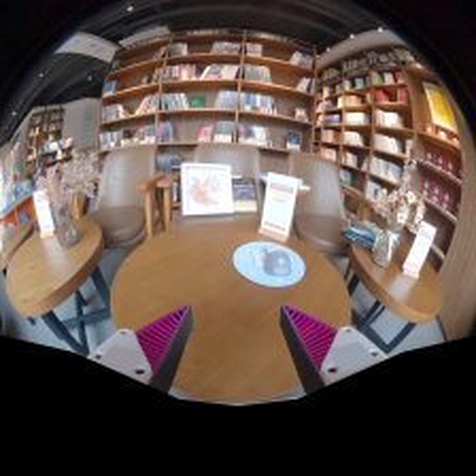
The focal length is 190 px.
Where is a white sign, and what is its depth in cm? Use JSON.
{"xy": [279, 200], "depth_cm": 58.6}
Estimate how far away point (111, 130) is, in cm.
165.9
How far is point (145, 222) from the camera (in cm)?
94.4
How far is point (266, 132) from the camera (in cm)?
176.4
